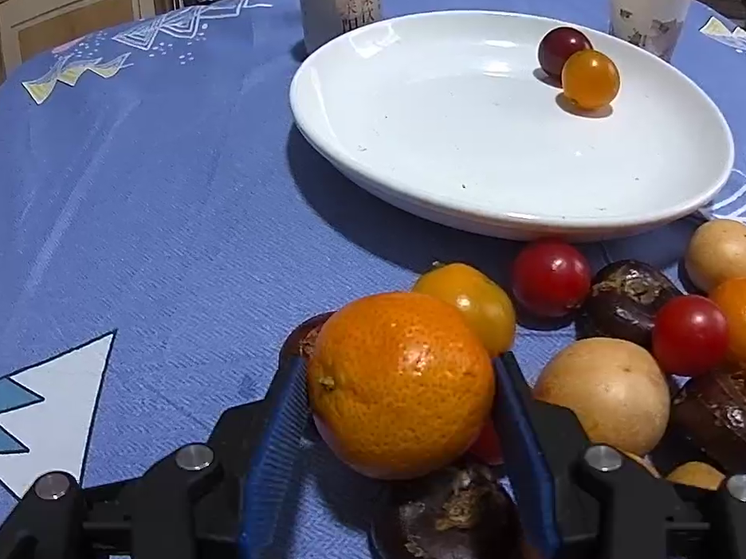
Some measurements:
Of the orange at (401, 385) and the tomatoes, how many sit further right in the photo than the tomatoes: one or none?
None
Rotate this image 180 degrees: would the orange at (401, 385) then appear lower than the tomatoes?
No
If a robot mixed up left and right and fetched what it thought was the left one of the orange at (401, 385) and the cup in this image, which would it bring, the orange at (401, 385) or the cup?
The cup
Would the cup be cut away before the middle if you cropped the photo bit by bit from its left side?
No
